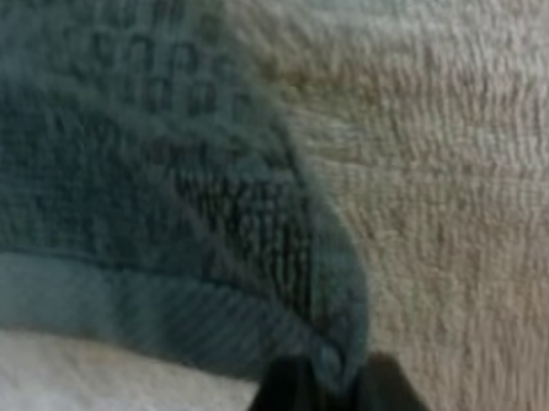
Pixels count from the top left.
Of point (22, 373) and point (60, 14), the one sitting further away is point (22, 373).
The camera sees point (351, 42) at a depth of 6.5 in.
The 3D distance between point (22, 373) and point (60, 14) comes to 3.7 in.
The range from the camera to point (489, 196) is 6.7 in.
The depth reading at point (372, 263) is 6.9 in.
